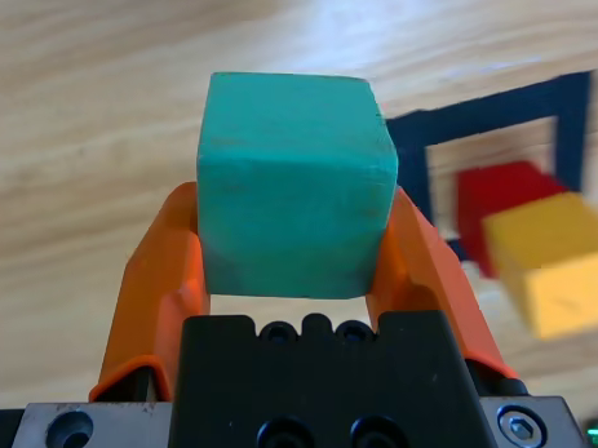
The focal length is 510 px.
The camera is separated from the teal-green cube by 10 cm.
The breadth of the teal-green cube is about 4 cm.
